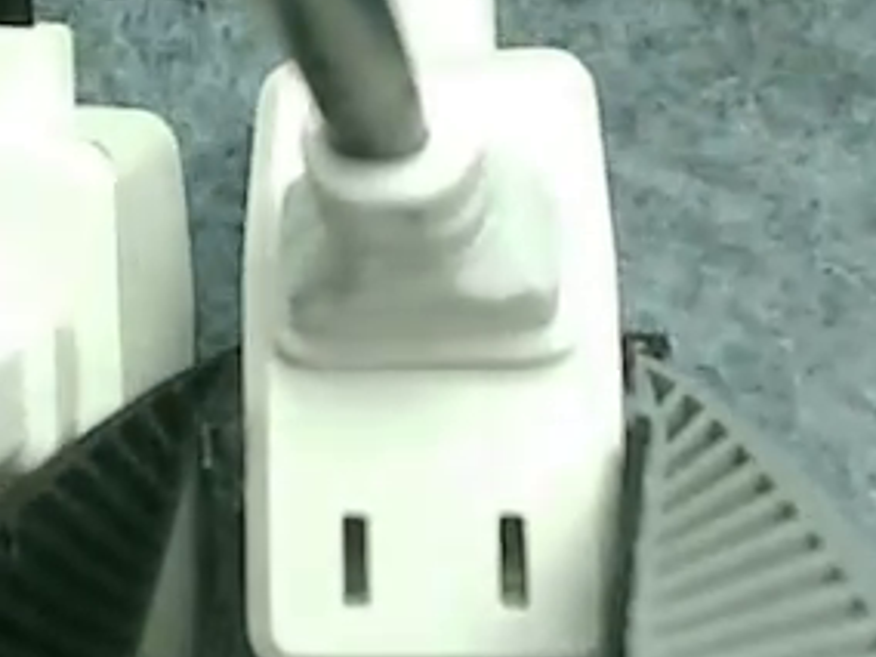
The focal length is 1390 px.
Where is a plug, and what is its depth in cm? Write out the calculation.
Location: (433, 297)
Opposite edges: (245, 330), (618, 330)
Apparent size = 618 - 245 = 373 px
Real size ≈ 2.8 cm
Depth = focal length * real size / apparent size = 1390 * 2.8 / 373 = 10.4 cm
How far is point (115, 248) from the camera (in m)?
0.109
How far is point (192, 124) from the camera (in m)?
0.131
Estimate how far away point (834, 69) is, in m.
0.119
